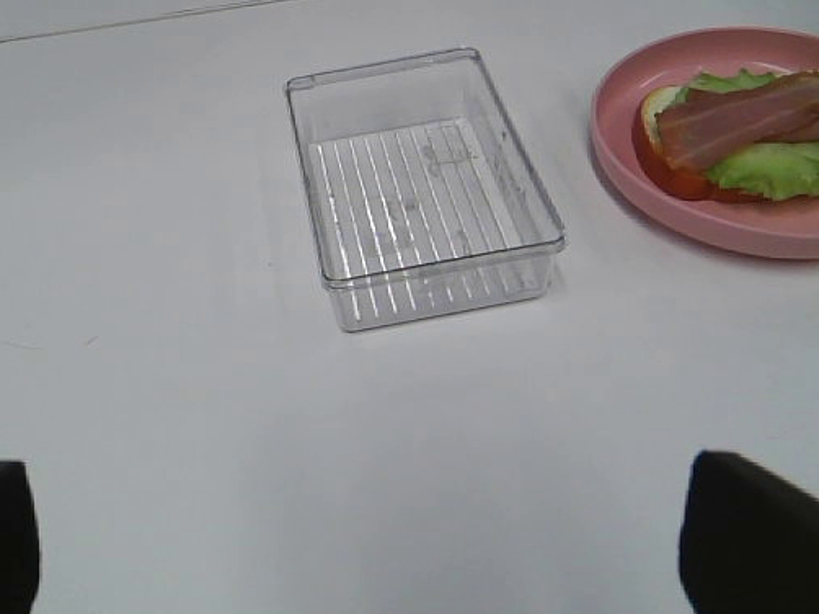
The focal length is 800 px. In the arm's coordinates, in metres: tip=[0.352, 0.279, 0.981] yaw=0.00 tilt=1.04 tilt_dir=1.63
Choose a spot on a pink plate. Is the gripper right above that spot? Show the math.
Pink plate: pixel (798, 229)
Spot straight below the gripper: below the picture
Offset right in the picture ≈ 0.241 m
Offset up in the picture ≈ 0.280 m
Picture right, in the arm's axes = (cos(yaw), sin(yaw)) = (cos(0.00), sin(0.00)) = (1.000, 0.000)
Picture up, in the arm's axes = (-sin(yaw), cos(yaw)) = (0.000, 1.000)
Move = offset right · picture right + offset up · picture up = 0.241 · (1.000, 0.000) + 0.280 · (0.000, 1.000) = (0.241, 0.280) m
Goal = tip + move = (0.352, 0.279) + (0.241, 0.280) = (0.593, 0.559) m
Length of the move = √(0.241² + 0.280²) = 0.369 m
Lined up (within 0.02 m)? 0.369 ≥ 0.02, so no
